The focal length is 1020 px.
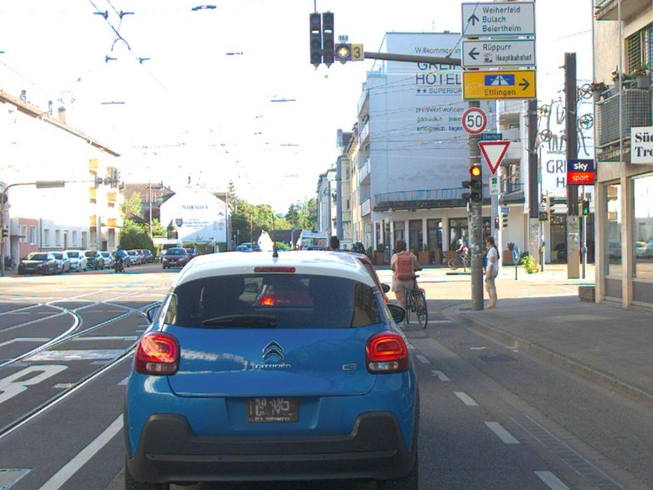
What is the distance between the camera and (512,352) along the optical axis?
14910 millimetres

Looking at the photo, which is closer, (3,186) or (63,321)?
(63,321)

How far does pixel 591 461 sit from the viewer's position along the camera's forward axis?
753 cm

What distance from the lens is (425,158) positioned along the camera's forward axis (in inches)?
2911

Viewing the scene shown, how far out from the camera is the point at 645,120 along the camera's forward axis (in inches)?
743

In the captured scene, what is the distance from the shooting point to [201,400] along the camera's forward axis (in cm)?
554

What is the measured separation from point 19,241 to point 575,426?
74852mm

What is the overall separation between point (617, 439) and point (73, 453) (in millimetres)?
4248

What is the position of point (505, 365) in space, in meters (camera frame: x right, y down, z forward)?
(2.35, 1.51, 13.37)

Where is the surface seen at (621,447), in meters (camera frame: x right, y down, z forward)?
(2.29, 1.50, 7.84)

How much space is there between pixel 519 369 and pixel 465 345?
11.7 feet

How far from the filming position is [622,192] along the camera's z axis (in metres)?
21.0

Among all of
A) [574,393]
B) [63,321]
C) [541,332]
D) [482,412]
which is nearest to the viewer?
[482,412]

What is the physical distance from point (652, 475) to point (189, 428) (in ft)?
11.0

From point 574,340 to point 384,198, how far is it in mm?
59331

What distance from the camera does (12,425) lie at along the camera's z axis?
914 cm

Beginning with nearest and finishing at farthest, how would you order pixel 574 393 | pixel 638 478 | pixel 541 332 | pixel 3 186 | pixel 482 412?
pixel 638 478
pixel 482 412
pixel 574 393
pixel 541 332
pixel 3 186

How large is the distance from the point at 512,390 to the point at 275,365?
6.17 metres

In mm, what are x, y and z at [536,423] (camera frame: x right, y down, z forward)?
(1889, 1531, 9107)

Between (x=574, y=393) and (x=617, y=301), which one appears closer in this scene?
(x=574, y=393)

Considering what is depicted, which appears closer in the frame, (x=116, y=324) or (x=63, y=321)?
(x=116, y=324)

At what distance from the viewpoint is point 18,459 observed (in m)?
7.64

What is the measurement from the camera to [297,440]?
549 cm
